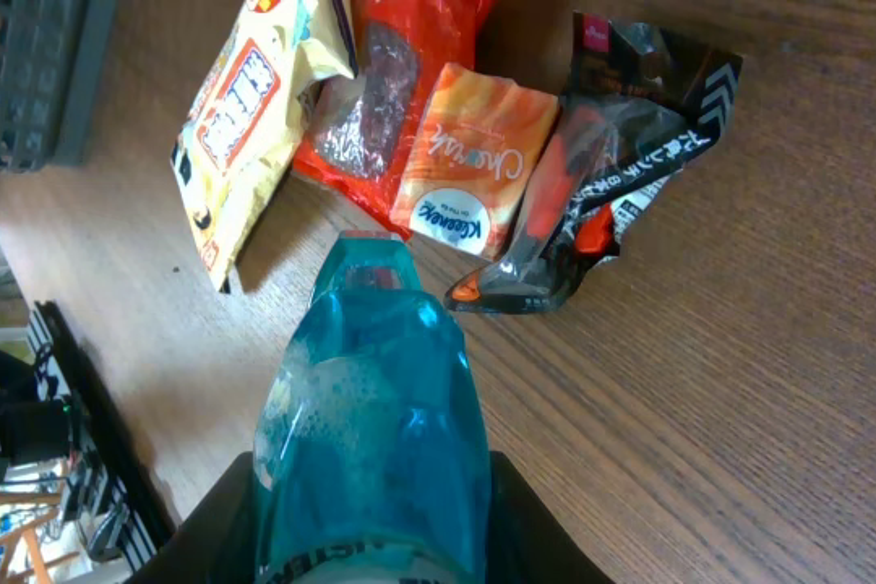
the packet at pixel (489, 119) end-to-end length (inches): 2.9
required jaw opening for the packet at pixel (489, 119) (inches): 2.0
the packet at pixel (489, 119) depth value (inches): 8.8
